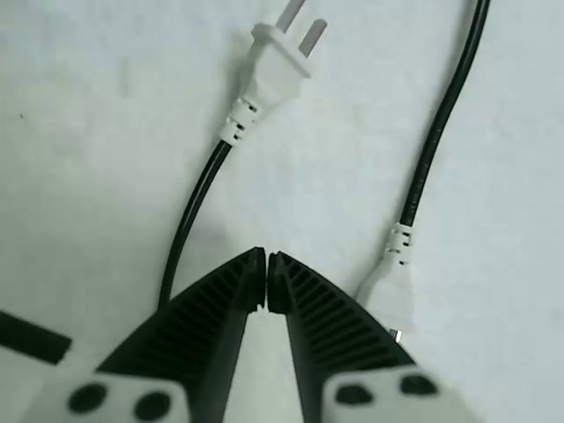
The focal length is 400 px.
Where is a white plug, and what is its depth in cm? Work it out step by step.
Location: (277, 66)
Edge pixels: (244, 65), (301, 83)
Size in the image = √((301 − 244)² + (83 − 65)²) = 60 px
Real size ≈ 2.1 cm
Depth = focal length × real size / size in the image = 400 × 2.1 / 60 = 14.0 cm
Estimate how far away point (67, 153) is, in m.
0.142
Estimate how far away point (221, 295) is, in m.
0.104
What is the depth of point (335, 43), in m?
0.157
